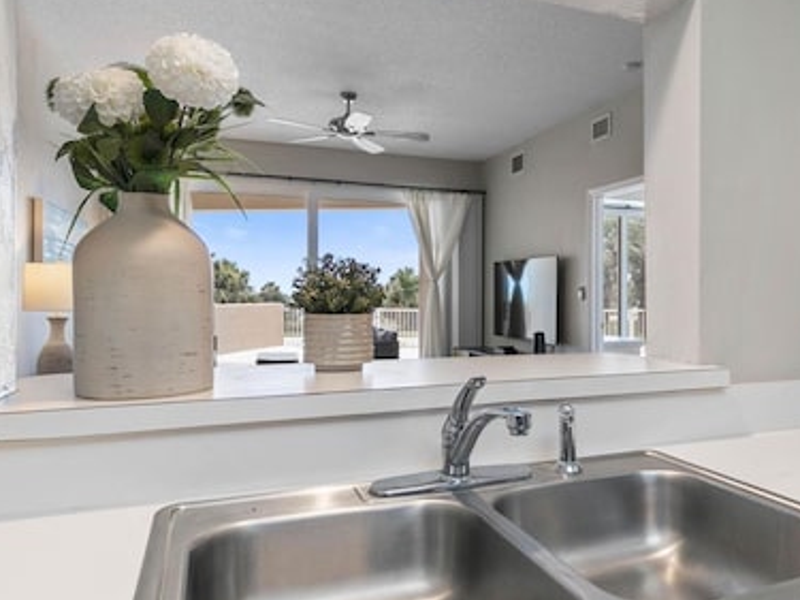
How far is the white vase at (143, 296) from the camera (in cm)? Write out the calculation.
Edges: (143, 193), (143, 399)
Real size ≈ 32.1 cm
Size in the image = 399 − 193 = 206 px
Focal length ≈ 640 px
Depth = focal length × real size ÷ size in the image = 640 × 32.1 ÷ 206 = 99.7 cm
